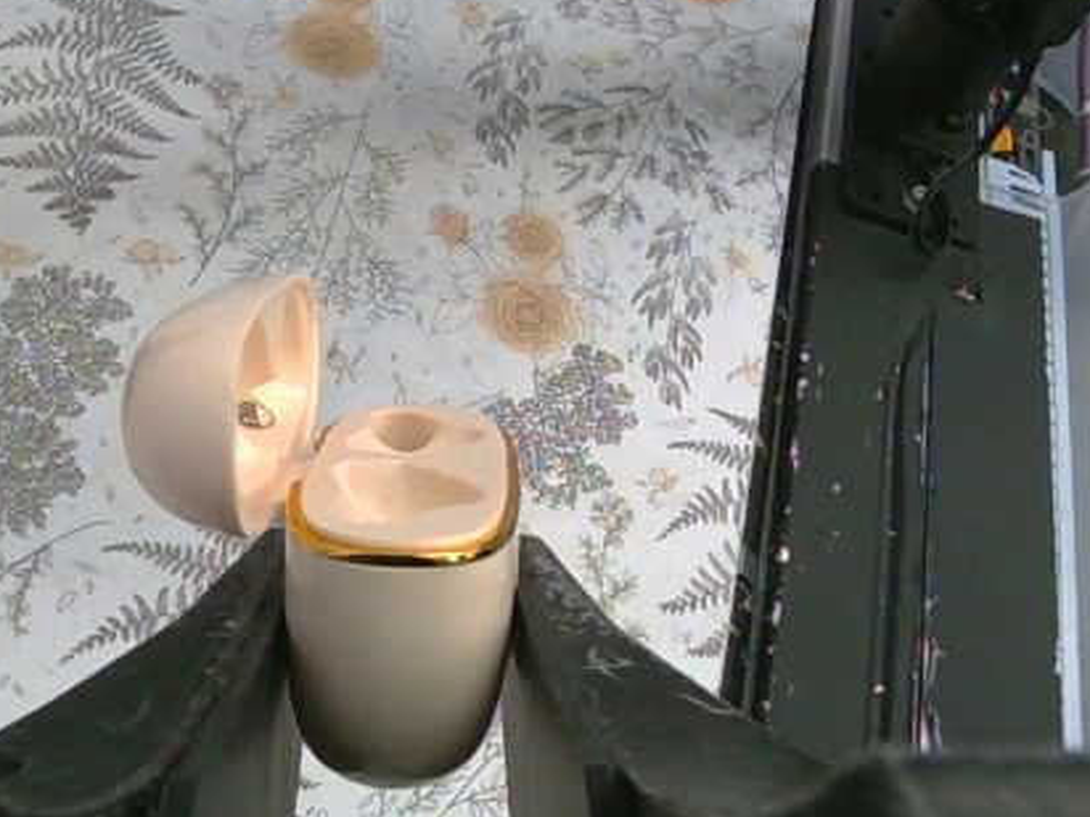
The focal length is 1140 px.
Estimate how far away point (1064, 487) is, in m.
0.498
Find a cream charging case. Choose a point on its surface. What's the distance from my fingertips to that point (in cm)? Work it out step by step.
Where the fingertips would meet: at (401, 560), depth ≈ 14.9 cm
Cream charging case: at (403, 643), depth ≈ 10.7 cm
Forward = object depth − fingertip depth = 10.7 − 14.9 = -4.2 cm
Right of the fingertips ≈ 0.1 cm
Down from the fingertips ≈ 0.3 cm
Distance = √(forward² + right² + down²) = √((-4.2)² + 0.1² + 0.3²) = 4.2 cm
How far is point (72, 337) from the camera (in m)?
0.451
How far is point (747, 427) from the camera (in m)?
0.487
